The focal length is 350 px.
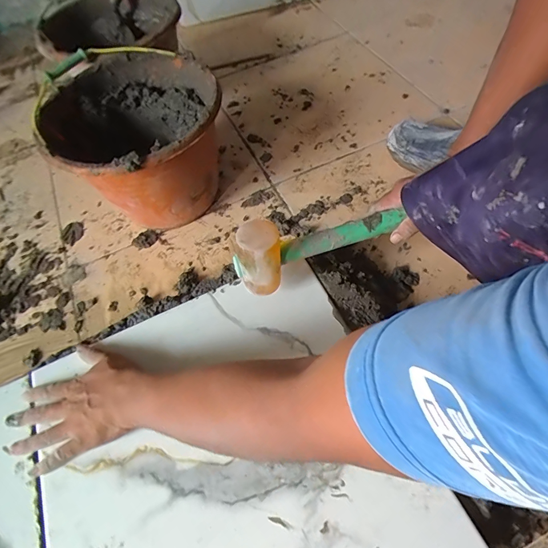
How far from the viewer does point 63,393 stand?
42.7 cm

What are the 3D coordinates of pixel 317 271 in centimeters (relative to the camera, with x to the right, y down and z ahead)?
(6.2, -0.4, 50.5)

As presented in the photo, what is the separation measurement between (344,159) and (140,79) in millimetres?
397

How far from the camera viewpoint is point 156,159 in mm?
460

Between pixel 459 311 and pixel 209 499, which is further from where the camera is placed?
pixel 209 499

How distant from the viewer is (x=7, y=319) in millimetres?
590

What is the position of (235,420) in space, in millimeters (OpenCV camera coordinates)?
(-27, 102, 245)

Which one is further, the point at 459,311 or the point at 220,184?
the point at 220,184

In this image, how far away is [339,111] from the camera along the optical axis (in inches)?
30.33

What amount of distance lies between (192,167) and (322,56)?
55.9 cm

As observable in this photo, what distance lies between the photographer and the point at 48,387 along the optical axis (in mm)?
439

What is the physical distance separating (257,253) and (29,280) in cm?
48.5

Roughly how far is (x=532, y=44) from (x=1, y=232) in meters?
0.890

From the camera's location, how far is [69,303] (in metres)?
0.591

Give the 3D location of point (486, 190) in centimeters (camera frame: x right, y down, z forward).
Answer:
(11.3, -4.5, 18.8)

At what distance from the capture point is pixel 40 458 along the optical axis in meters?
0.408

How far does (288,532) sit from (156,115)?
0.637 metres

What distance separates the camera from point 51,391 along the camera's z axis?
0.437m

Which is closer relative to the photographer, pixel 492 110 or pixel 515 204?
pixel 515 204

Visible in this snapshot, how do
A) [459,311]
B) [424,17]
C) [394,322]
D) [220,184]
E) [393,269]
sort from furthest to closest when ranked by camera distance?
1. [424,17]
2. [220,184]
3. [393,269]
4. [394,322]
5. [459,311]

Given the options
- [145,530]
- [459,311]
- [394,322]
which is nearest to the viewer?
[459,311]

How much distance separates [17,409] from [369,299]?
18.52 inches

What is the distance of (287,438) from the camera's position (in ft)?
0.711
